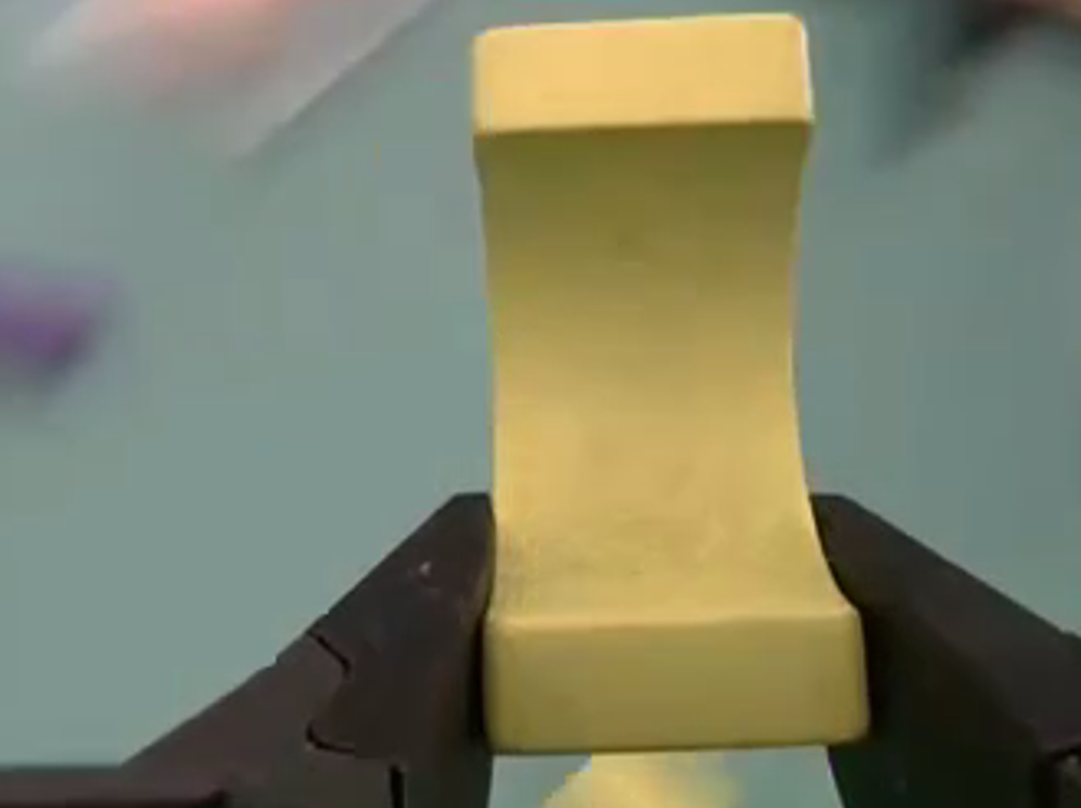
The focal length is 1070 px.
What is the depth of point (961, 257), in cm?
42.7
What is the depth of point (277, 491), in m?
0.319
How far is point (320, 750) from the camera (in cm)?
5.8
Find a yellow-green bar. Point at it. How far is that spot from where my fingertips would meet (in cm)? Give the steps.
Where the fingertips would meet: pixel (646, 560), depth ~ 11.0 cm
Yellow-green bar: pixel (645, 366), depth ~ 9.7 cm
Ahead = object depth - fingertip depth = 9.7 - 11.0 = -1.3 cm
Right of the fingertips ~ -0.1 cm
Down from the fingertips ~ -2.0 cm
Total distance = sqrt(ahead**2 + right**2 + down**2) = sqrt((-1.3)**2 + (-0.1)**2 + (-2.0)**2) = 2.4 cm
